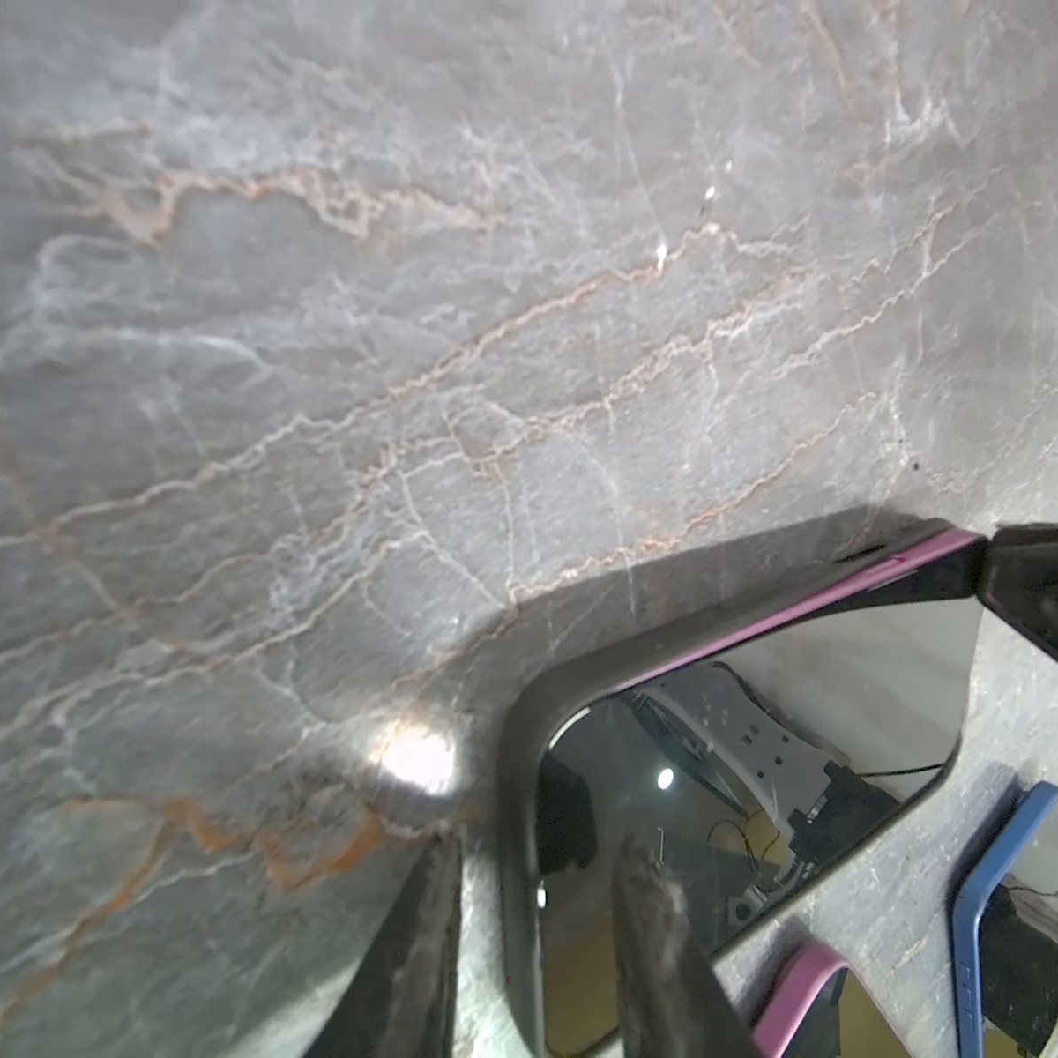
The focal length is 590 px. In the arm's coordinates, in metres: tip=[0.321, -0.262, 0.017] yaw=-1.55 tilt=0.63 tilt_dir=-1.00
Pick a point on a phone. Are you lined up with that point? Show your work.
Phone: pixel (1012, 897)
Going straight down, the gripper lands at: (523, 862)
Gap right in the image ≈ 0.209 m
Gap up in the image ≈ -0.097 m
Image right, in the arm's axes = (cos(yaw), sin(yaw)) = (cos(-1.55), sin(-1.55)) = (0.021, -1.000)
Image up, in the arm's axes = (-sin(yaw), cos(yaw)) = (1.000, 0.021)
Move = gap right * image right + gap up * image up = 0.209 * (0.021, -1.000) + (-0.097) * (1.000, 0.021) = (-0.093, -0.211) m
New position = tip + move = (0.321, -0.262) + (-0.093, -0.211) = (0.228, -0.473) m
Length of the move = sqrt((-0.093)^2 + (-0.211)^2) = 0.231 m
Lined up (within 0.02 m)? 0.231 >= 0.02, so no
